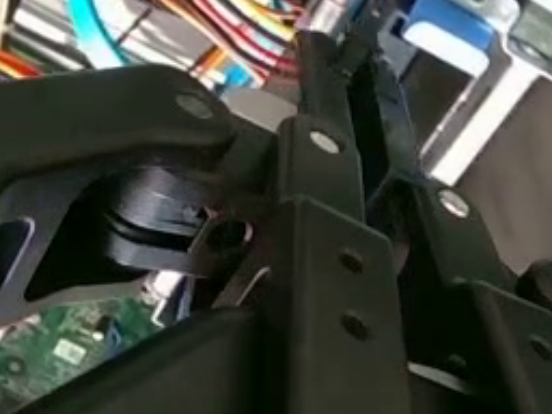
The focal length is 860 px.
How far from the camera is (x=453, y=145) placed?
18.1 centimetres

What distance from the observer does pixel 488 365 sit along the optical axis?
94 millimetres

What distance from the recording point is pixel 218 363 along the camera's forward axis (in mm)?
82

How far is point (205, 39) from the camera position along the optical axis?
0.337m

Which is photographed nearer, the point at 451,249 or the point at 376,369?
the point at 376,369

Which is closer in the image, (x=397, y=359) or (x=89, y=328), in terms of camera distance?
(x=397, y=359)

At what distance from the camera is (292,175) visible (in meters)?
0.113

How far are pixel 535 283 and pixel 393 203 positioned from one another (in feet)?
0.080

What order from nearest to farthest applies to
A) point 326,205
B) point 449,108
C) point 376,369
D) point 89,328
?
point 376,369 → point 326,205 → point 449,108 → point 89,328

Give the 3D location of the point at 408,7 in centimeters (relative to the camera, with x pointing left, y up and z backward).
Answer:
(-2.6, 3.9, -16.6)

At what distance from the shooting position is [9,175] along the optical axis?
8.6 centimetres

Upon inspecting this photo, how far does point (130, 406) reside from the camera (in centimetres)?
7.4

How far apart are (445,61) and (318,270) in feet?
0.308

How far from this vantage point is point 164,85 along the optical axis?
0.114 m

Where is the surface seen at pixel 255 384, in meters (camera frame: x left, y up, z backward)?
(0.002, -0.017, -0.082)

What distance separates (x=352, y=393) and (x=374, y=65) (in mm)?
96

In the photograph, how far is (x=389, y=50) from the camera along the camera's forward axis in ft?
0.562

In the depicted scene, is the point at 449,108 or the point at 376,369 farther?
the point at 449,108

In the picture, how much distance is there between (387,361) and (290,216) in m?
0.023

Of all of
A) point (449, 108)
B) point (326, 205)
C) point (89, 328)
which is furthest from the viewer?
point (89, 328)

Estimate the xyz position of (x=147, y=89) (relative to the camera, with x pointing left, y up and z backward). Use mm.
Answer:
(17, 15, -111)

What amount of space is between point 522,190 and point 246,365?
0.744 feet
